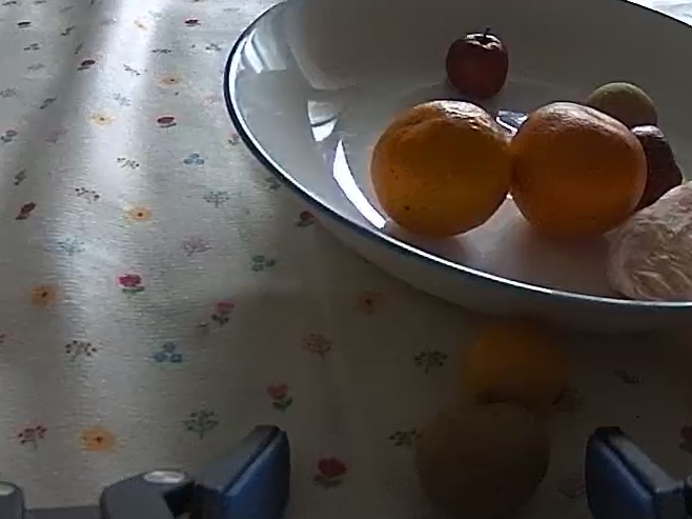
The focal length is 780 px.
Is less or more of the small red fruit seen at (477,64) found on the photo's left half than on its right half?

less

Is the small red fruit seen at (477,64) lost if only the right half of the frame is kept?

no

